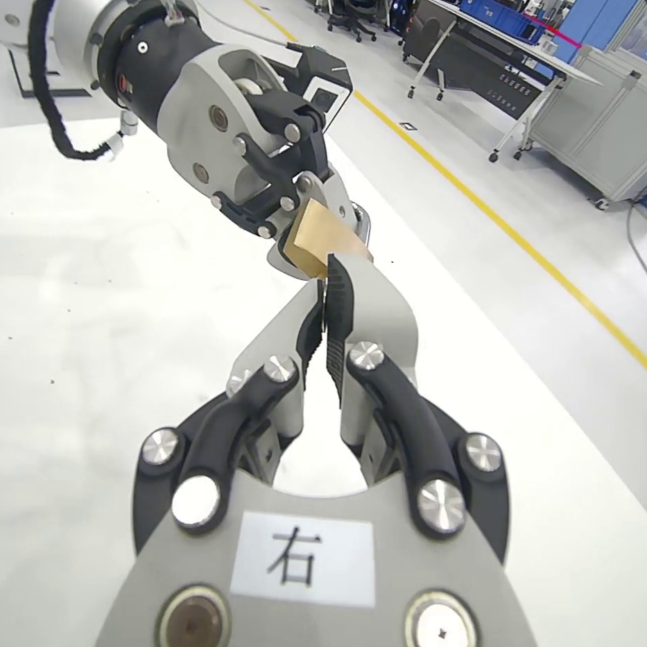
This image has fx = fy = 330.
Prompt: How far is the similar white sticker from where the picture was taken in metres?
Response: That's 0.055 m.

